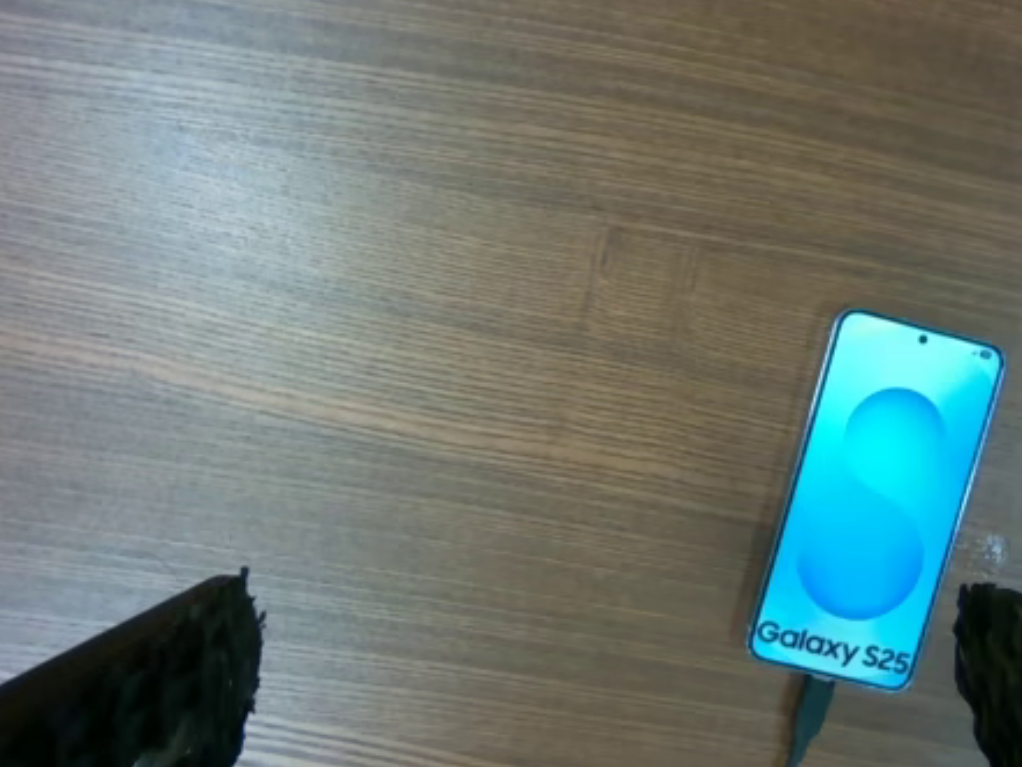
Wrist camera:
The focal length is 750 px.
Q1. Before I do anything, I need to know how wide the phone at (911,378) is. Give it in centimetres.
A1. 7.0

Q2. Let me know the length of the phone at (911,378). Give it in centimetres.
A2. 14.5

